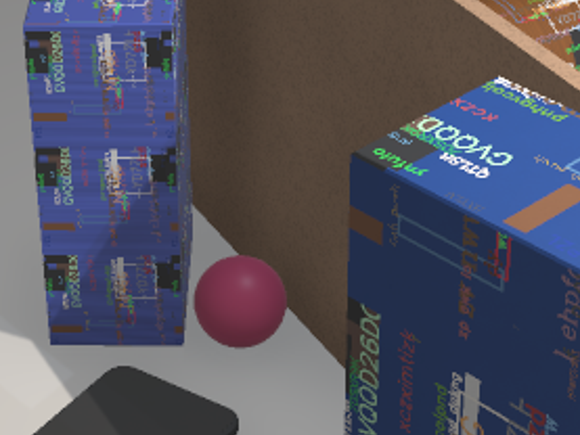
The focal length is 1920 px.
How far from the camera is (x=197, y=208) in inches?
39.06

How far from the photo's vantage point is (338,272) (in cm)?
86.3

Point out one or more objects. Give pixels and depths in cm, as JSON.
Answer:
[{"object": "ball", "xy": [239, 302], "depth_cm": 87.0}, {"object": "box", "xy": [112, 134], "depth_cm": 83.2}]

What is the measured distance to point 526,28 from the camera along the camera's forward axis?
0.975m

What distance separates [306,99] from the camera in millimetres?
842

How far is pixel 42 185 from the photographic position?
847mm

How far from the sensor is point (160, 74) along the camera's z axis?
0.816 m
